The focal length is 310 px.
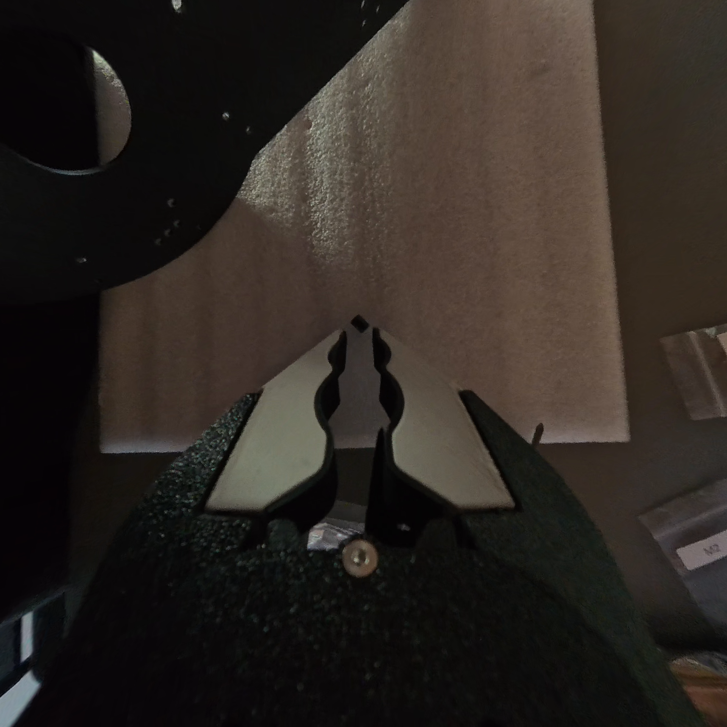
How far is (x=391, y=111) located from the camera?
16.4 centimetres

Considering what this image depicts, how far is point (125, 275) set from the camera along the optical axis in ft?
0.51

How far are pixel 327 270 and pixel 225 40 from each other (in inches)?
3.65

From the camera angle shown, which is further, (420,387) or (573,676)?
(420,387)

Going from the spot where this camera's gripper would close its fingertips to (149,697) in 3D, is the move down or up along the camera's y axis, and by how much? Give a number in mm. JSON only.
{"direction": "down", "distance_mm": 57}

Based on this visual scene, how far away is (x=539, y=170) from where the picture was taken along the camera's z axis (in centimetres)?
15.3

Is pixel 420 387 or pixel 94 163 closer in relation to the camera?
pixel 420 387

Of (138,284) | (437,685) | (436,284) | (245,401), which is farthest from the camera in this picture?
(138,284)

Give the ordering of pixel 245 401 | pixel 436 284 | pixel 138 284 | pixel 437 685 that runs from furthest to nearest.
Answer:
pixel 138 284, pixel 436 284, pixel 245 401, pixel 437 685

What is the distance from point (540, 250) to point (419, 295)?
0.207 ft

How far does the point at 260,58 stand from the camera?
0.422 ft

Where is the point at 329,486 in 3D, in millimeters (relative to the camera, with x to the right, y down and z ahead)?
(-8, 29, 73)

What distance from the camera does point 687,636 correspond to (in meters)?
0.14

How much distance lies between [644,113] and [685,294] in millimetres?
91

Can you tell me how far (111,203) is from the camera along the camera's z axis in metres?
0.12

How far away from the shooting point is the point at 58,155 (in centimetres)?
16.6

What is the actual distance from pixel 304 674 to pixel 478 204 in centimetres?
18.2

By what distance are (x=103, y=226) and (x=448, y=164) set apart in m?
0.16

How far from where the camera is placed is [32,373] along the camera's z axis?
0.16 metres

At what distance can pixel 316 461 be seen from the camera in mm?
73

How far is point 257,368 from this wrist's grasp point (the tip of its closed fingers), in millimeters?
63

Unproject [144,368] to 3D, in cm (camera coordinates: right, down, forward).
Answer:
(-12.8, 0.3, 17.8)

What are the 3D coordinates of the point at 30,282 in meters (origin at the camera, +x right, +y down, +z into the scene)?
(-0.135, -0.033, 0.123)

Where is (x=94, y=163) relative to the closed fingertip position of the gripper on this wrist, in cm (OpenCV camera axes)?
(-16.2, -10.6, 3.2)

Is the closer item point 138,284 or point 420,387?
point 420,387

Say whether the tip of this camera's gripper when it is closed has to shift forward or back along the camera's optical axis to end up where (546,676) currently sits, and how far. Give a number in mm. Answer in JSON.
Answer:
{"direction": "back", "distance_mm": 113}

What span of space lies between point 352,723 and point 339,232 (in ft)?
0.57
